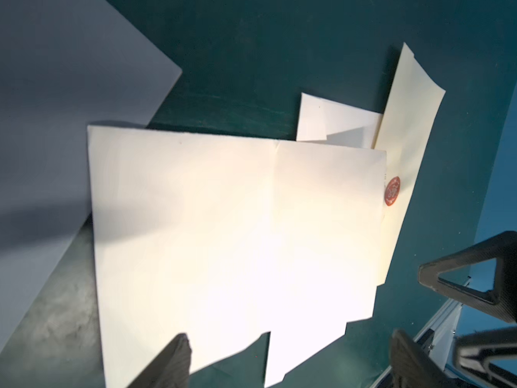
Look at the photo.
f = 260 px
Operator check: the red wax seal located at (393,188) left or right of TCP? Measured against the claw, the red wax seal located at (393,188) lies right.
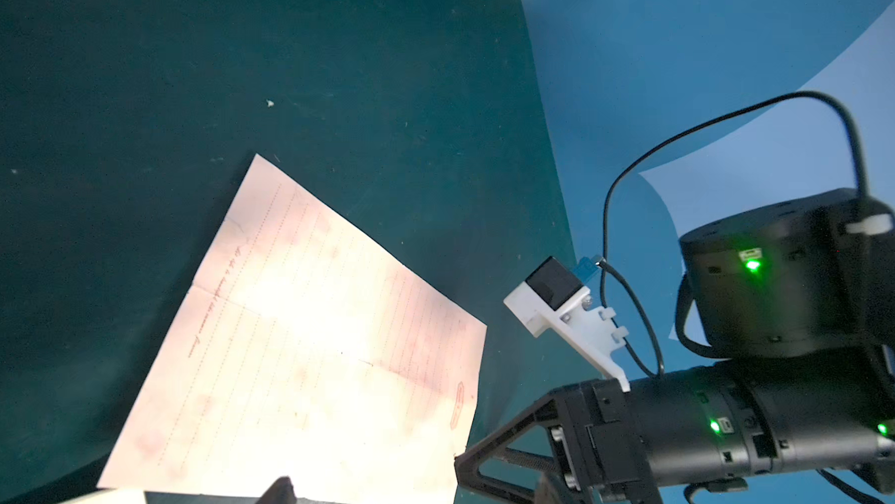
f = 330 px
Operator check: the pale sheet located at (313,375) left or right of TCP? Measured against the claw, the pale sheet located at (313,375) lies left.
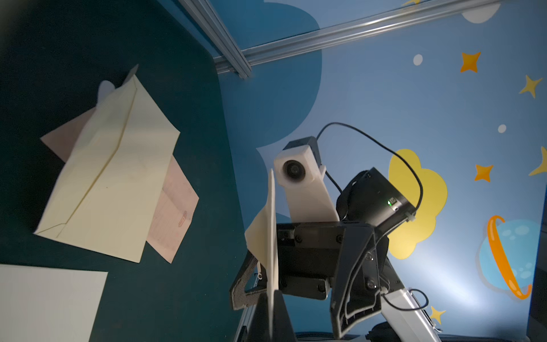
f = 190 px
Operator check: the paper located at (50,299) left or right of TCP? Measured against the claw, the paper located at (50,299) lies left.
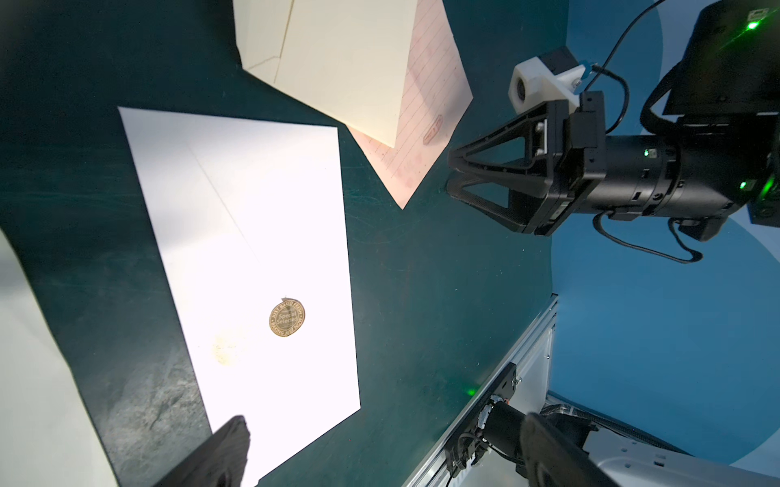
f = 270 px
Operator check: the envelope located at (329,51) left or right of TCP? Measured against the claw, the envelope located at (329,51) lies left.
